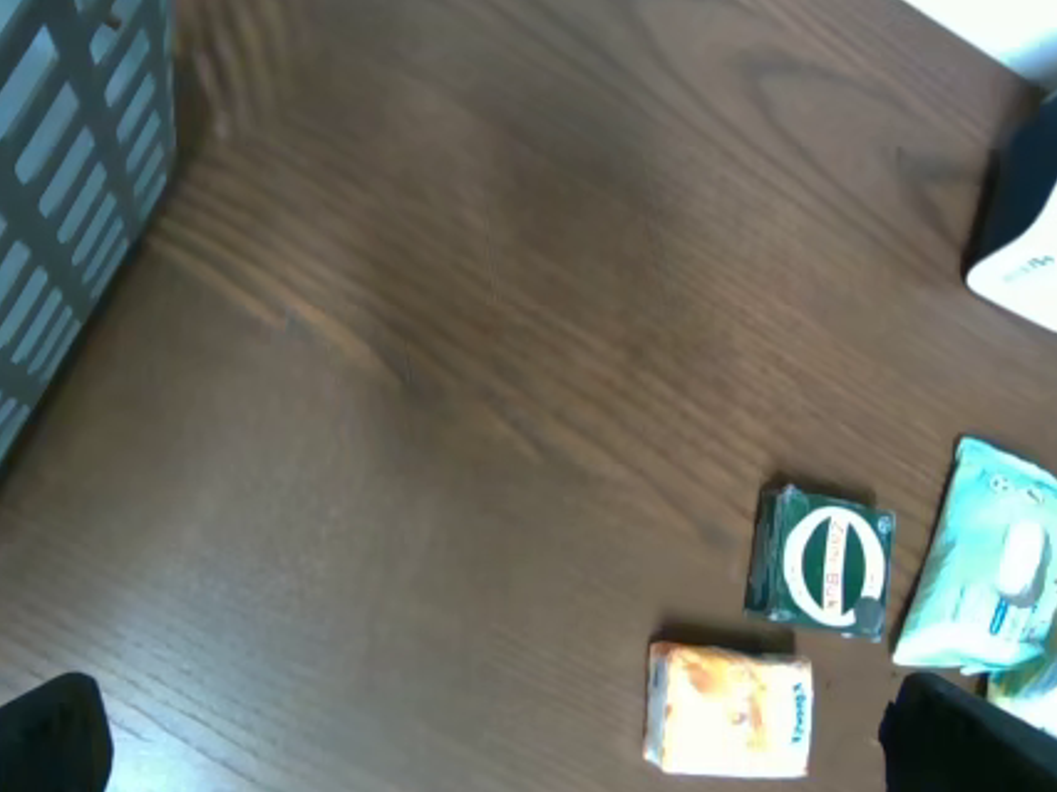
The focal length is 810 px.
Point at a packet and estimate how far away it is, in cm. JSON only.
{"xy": [1016, 525], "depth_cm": 39.7}
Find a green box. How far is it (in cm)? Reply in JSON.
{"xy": [822, 537], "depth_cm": 38.3}
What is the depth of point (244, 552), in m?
0.348
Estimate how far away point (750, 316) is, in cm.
41.8
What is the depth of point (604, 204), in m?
0.408
